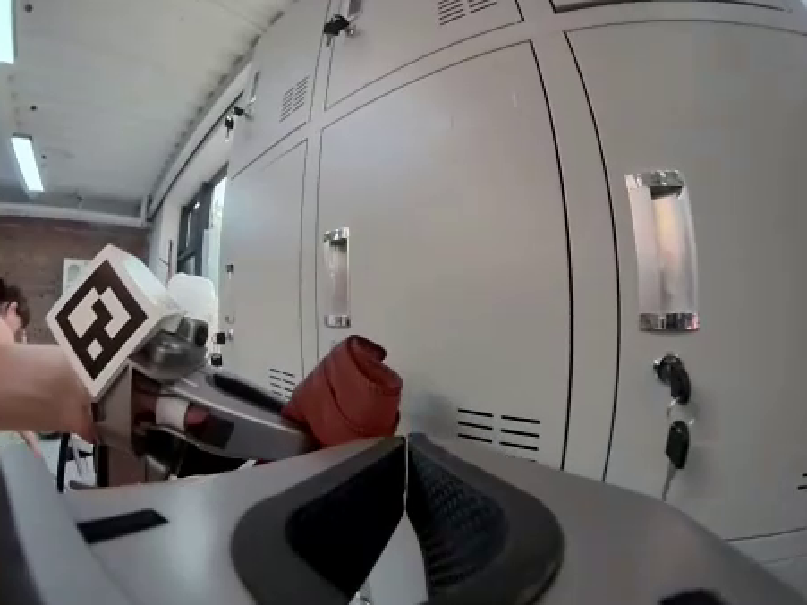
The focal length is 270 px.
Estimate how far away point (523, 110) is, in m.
0.180
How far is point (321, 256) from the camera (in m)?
0.298
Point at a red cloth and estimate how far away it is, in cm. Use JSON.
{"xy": [348, 401], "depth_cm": 14.0}
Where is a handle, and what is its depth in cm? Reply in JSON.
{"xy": [337, 242], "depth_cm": 28.5}
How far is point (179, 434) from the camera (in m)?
0.122
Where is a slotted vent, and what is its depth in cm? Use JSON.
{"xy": [296, 95], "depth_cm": 34.3}
